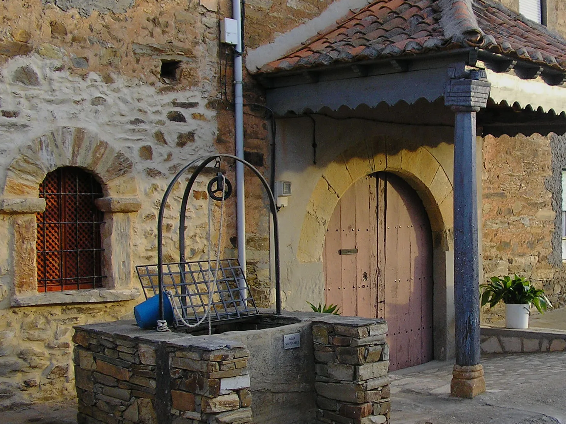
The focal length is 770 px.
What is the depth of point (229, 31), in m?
7.031
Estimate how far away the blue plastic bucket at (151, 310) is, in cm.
525.4
